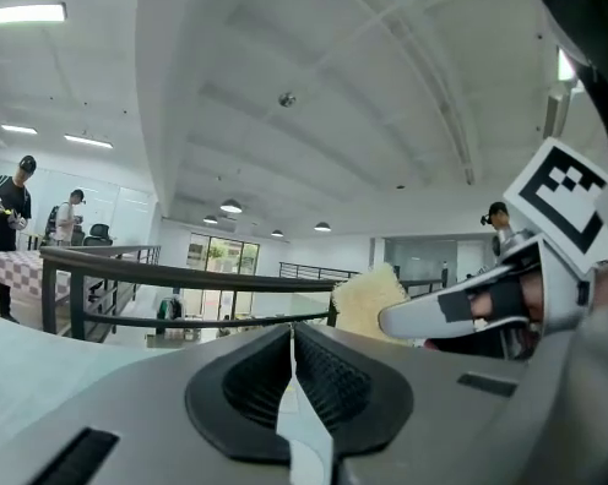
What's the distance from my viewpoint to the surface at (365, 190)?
Roughly 540.1 cm
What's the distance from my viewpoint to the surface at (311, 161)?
Roughly 409.1 cm
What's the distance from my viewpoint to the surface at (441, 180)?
Roughly 423.7 cm
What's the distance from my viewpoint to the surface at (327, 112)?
Roughly 266.1 cm
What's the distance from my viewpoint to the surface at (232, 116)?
Roughly 273.1 cm
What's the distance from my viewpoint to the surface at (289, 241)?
Roughly 650.2 cm
